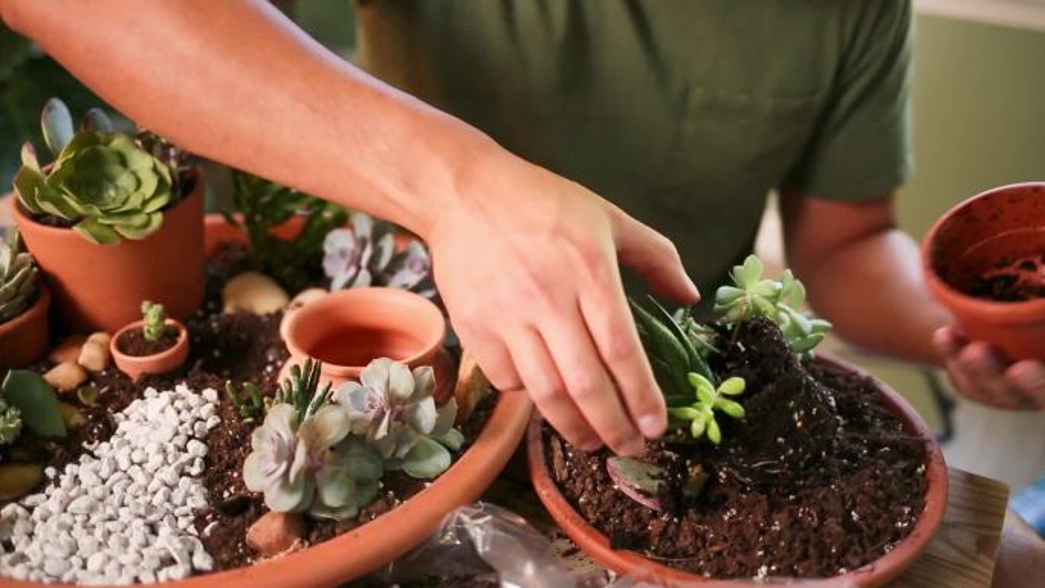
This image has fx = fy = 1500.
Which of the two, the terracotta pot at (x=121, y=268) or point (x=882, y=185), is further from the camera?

point (x=882, y=185)

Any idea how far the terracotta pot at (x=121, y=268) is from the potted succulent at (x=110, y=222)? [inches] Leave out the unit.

1.5

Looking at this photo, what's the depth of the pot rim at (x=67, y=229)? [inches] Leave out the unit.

37.6

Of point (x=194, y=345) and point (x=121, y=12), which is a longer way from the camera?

point (x=194, y=345)

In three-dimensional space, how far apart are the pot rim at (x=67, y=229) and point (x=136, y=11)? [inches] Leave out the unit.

6.7

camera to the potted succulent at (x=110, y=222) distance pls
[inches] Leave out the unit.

37.4

